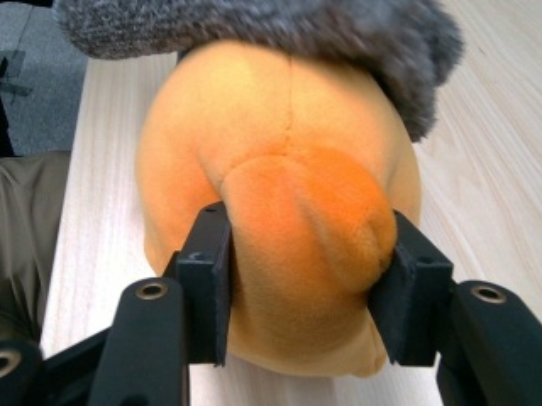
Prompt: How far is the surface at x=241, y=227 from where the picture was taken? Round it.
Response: Approximately 8 centimetres

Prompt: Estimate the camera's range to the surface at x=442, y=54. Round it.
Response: Approximately 13 centimetres

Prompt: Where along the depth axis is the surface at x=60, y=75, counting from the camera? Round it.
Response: Approximately 123 centimetres

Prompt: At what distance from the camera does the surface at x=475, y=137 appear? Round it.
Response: Approximately 27 centimetres

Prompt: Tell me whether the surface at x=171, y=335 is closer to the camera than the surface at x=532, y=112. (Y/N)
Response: Y

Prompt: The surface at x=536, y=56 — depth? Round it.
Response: Approximately 35 centimetres

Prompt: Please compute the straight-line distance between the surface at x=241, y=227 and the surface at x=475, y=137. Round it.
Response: Approximately 25 centimetres

